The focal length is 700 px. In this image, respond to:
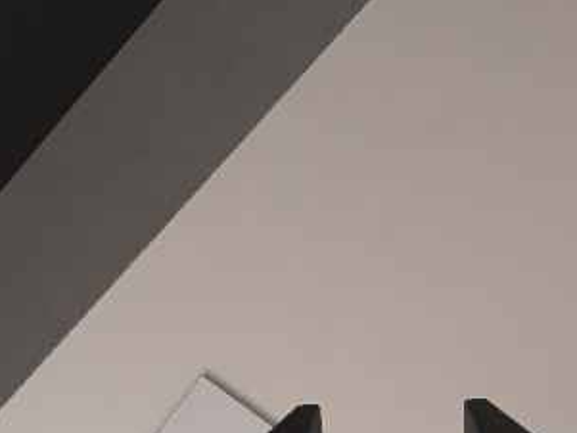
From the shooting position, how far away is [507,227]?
12.63 inches

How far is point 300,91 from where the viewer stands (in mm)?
324

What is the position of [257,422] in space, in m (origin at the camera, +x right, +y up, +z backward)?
(-0.015, -0.103, -0.349)

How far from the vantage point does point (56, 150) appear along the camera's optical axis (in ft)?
3.55

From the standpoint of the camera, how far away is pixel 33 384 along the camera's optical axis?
1.192 feet

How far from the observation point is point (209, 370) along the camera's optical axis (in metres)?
0.35

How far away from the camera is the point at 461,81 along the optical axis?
0.31 metres

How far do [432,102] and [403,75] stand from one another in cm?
1.8

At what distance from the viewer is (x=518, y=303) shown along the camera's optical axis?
1.068 feet

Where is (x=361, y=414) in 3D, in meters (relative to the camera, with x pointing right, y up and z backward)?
(0.036, -0.099, -0.344)

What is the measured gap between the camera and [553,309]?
0.32 metres

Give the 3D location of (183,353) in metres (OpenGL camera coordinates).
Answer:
(-0.051, -0.068, -0.351)

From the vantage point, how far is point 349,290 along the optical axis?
13.20 inches

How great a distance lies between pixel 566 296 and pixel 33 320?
3.178 ft
